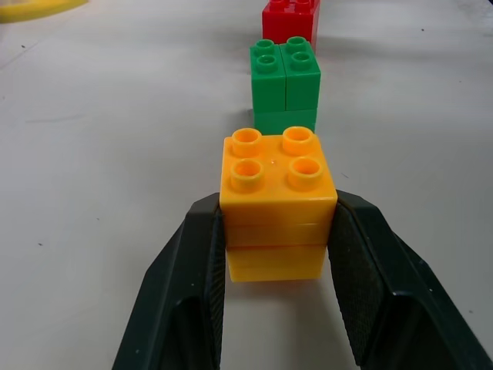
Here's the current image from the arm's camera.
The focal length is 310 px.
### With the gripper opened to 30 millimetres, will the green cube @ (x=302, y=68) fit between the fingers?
Yep

